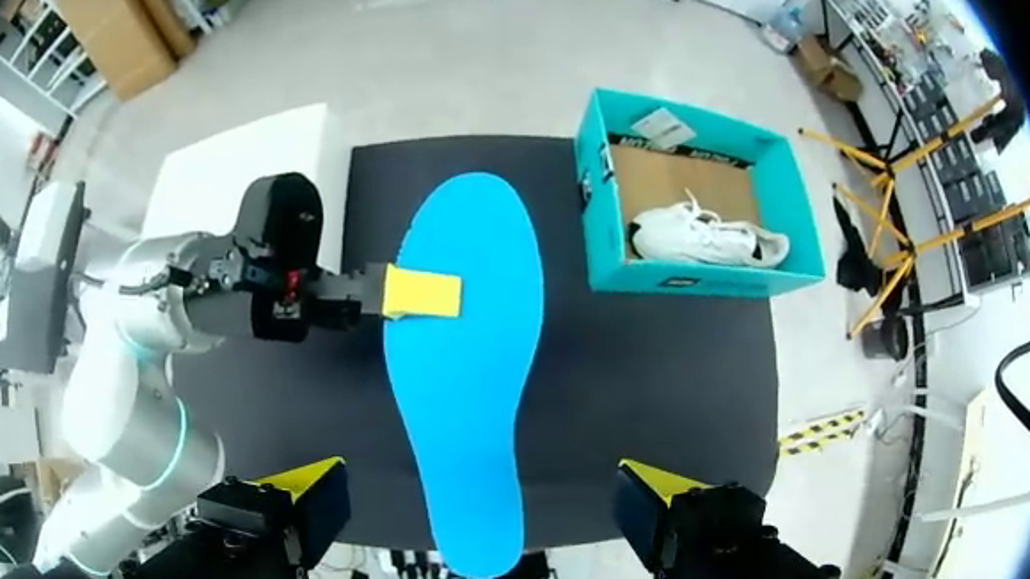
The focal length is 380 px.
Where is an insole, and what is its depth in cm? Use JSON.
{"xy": [459, 368], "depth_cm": 20.8}
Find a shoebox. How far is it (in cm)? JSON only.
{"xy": [649, 150], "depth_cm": 60.2}
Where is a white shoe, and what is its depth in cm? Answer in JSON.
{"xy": [681, 233], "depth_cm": 51.5}
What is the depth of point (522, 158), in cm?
60.9
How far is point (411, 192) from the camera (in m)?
0.604
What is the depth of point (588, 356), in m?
0.569
